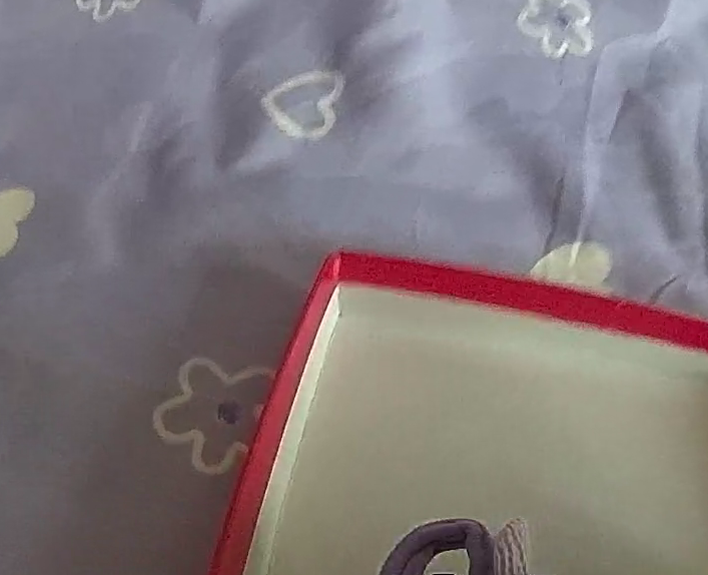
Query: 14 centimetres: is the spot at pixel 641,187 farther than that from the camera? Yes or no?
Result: yes
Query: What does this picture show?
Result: A shallow open box with a red rim and pale inside sits on a greyish patterned cloth, with a dark looped fabric item partly visible inside it.
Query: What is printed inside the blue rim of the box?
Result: The rim is red, not blue, and no print can be seen on the pale inside.
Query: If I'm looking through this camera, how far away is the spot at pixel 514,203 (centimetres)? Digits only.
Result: 25.5
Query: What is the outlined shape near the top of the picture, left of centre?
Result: A heart
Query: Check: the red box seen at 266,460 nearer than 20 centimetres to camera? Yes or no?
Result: yes
